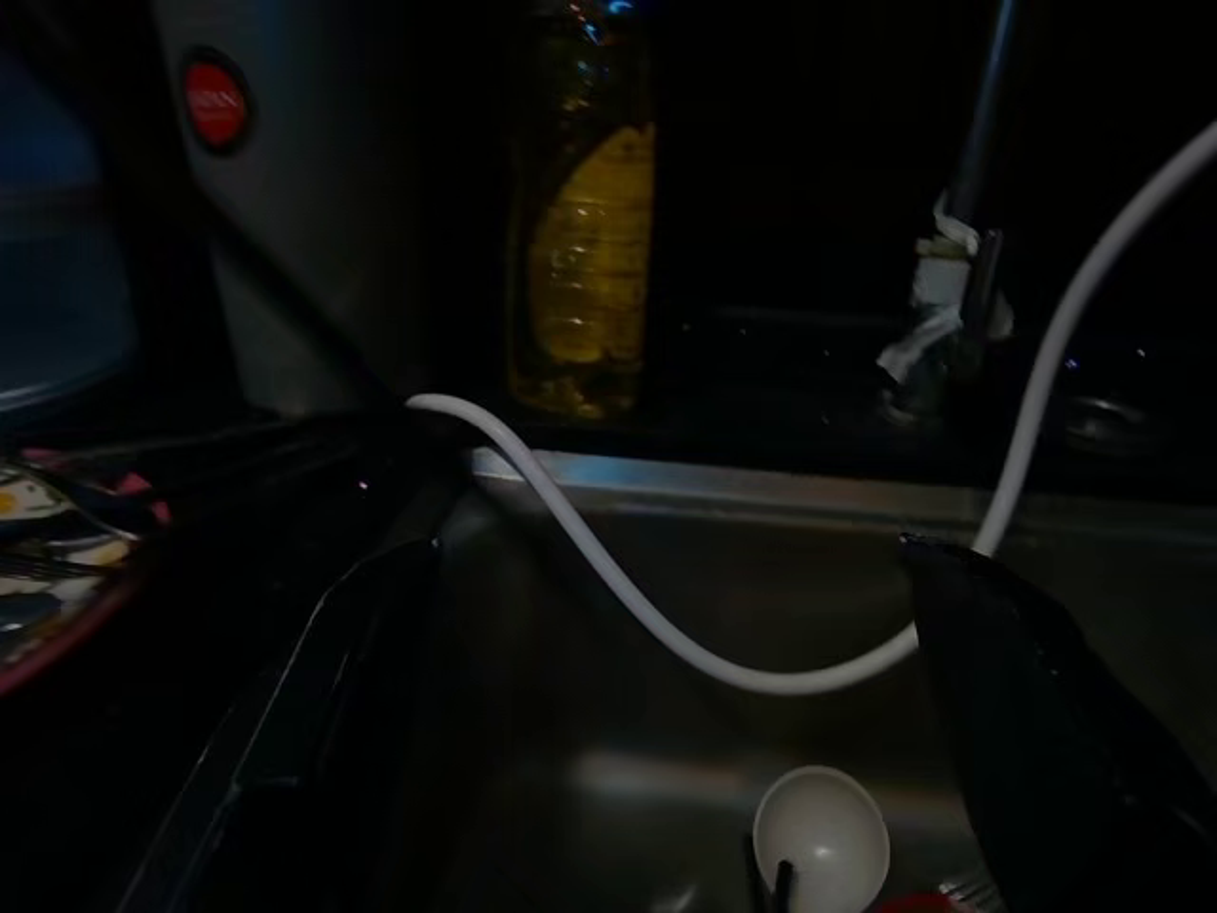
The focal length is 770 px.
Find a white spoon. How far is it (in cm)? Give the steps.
Position in the image: (822, 830)
Edge pixels: (753, 839), (888, 839)
Size in the image = 888 − 753 = 135 px
Real size ≈ 7.4 cm
Distance = focal length × real size / size in the image = 770 × 7.4 / 135 = 42.2 cm
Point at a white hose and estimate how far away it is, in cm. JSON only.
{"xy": [628, 590], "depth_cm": 39.9}
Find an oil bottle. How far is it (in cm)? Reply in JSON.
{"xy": [584, 227], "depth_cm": 43.0}
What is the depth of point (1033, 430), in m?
0.387
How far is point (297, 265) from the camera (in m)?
0.388
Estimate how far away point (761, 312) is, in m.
0.484
